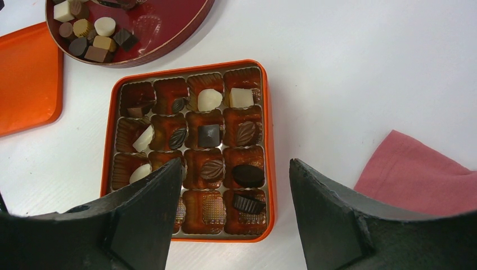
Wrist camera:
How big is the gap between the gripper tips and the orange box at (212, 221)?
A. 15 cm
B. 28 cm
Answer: A.
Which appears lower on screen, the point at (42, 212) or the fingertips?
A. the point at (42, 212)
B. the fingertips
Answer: A.
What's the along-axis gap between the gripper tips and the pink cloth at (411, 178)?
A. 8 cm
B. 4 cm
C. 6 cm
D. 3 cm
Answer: B.
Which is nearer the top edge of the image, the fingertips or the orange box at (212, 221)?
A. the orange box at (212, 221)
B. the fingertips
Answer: B.
